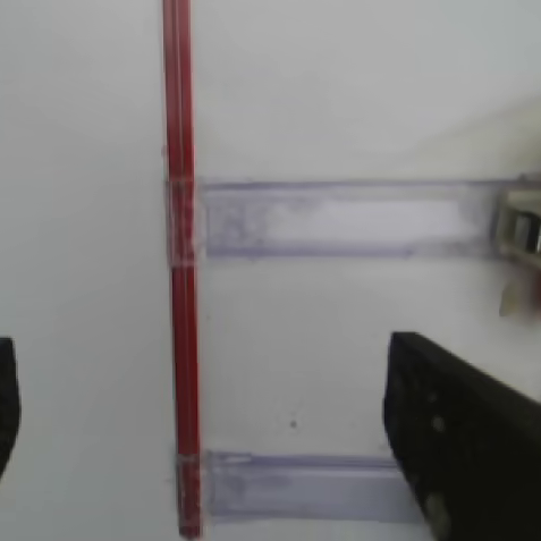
| fingertip plane to the red strip @ (178, 48) (meters) | 0.13 |
| the red strip @ (178, 48) vertical alignment error from the tool axis, hand camera (meters) | 0.06 up |
